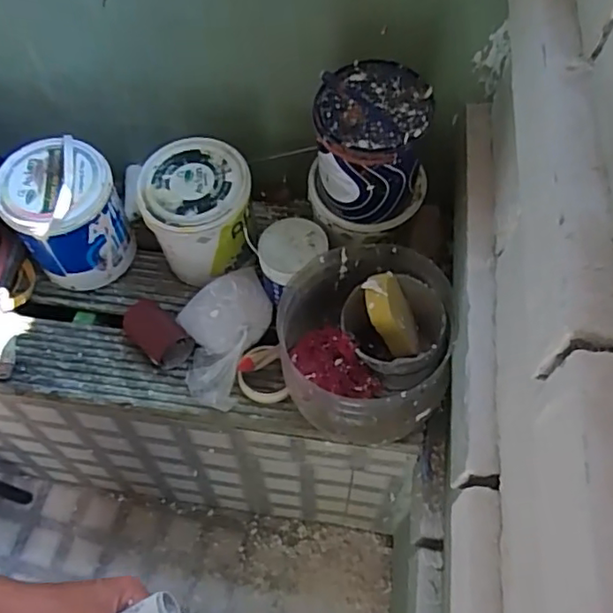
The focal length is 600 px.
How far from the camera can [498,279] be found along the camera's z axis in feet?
2.407

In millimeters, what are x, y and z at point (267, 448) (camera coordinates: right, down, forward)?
(-65, 234, 992)

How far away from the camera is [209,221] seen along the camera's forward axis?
2.954 feet

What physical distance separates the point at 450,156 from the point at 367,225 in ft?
0.767

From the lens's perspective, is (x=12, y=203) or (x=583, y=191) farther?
(x=12, y=203)

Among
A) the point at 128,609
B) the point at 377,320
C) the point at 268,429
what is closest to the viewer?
the point at 128,609

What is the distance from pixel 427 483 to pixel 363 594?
508mm

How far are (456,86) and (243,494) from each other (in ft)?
2.846

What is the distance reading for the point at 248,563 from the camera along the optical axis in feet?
4.279

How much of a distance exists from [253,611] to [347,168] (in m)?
0.968

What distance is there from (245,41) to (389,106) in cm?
37.2

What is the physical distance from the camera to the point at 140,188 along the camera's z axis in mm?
923

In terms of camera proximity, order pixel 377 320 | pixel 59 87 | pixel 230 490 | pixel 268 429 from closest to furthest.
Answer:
pixel 377 320 < pixel 268 429 < pixel 59 87 < pixel 230 490

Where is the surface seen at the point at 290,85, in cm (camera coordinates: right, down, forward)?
(-2.8, -37.4, 101.6)

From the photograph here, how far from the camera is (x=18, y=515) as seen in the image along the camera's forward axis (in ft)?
4.404

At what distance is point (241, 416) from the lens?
925 millimetres

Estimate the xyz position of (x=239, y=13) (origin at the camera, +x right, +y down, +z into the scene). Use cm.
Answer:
(-10.8, -47.3, 97.1)

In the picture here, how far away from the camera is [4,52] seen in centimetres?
100.8

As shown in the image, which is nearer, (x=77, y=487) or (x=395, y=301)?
(x=395, y=301)

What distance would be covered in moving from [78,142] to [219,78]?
10.64 inches

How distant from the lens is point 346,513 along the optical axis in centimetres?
125.2

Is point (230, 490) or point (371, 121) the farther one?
point (230, 490)

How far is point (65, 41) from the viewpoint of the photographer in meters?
0.997
